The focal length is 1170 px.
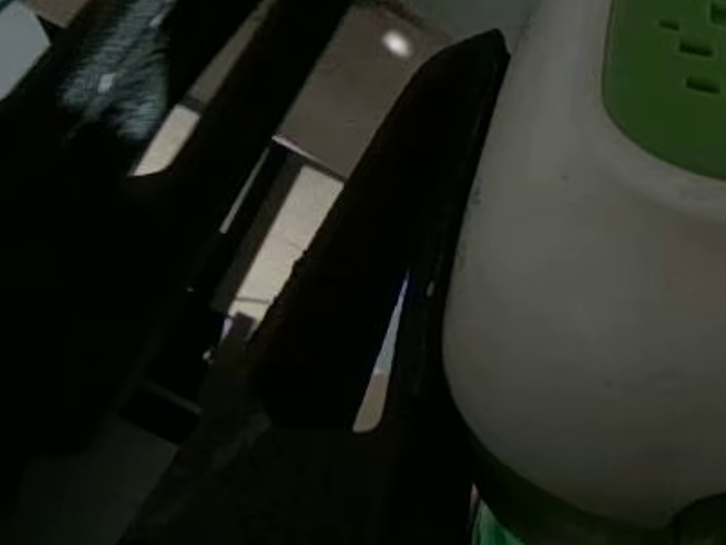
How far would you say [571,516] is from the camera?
79 mm

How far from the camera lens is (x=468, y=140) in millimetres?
98

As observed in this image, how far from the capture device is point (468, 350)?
0.080 meters

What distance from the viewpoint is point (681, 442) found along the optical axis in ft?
0.240

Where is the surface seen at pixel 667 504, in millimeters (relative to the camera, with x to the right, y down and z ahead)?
(20, 15, 75)

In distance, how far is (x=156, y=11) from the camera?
12.5cm

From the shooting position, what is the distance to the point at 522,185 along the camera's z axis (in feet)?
0.258

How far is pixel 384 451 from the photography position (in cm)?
7.6

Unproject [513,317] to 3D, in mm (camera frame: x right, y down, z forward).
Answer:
(10, 3, 77)

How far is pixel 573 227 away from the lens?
0.075 meters

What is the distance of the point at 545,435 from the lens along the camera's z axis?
0.251 ft

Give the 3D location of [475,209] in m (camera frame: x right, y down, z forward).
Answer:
(0.008, -0.004, 0.084)
